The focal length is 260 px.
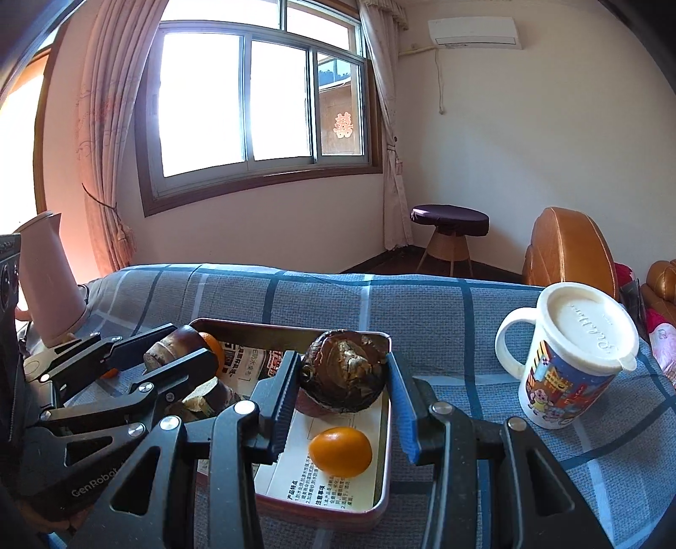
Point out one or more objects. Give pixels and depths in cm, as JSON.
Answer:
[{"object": "brown fruit", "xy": [342, 375], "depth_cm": 10.4}]

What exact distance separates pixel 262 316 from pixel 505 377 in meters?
0.26

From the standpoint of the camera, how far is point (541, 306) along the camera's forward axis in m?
0.15

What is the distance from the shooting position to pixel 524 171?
153.3 cm

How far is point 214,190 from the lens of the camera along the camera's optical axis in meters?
1.11

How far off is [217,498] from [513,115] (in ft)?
7.94

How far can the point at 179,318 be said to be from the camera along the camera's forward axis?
0.29m

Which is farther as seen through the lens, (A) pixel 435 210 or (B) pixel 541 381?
(A) pixel 435 210

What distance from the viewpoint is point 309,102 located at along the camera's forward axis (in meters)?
1.41

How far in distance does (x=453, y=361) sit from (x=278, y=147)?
1608 mm

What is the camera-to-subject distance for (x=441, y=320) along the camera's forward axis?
9.26 inches

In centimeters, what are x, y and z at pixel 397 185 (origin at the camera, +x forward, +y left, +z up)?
(207.1, -48.8, 90.7)

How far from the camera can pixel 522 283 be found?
159.8cm

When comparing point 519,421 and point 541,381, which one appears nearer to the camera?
point 519,421

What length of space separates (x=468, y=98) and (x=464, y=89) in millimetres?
97

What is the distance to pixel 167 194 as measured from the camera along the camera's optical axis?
95.4cm

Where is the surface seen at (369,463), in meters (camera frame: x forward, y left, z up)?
(0.136, -0.018, -0.109)

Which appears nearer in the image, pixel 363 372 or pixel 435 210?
pixel 363 372
